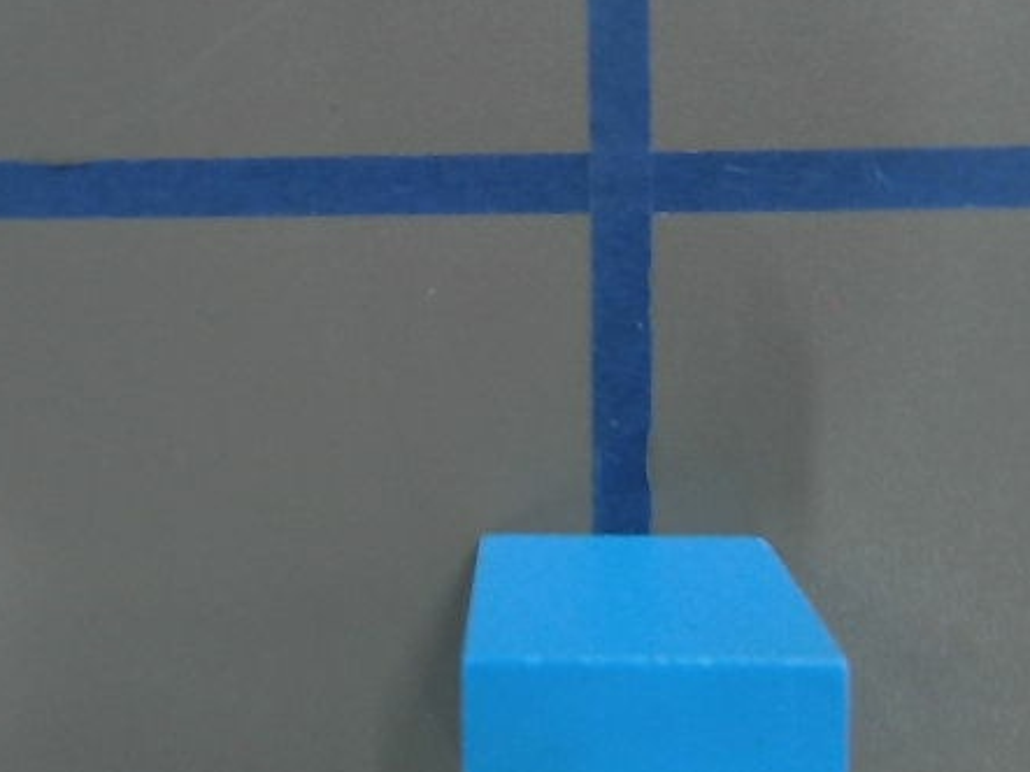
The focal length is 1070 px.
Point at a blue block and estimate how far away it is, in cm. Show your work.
Location: (645, 668)
Edge pixels: (463, 670), (847, 670)
Apparent span = 847 − 463 = 384 px
Real span ≈ 4.6 cm
Distance = focal length × real span / apparent span = 1070 × 4.6 / 384 = 12.8 cm
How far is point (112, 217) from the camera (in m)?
0.186
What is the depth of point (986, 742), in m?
0.180
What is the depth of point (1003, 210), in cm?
17.4
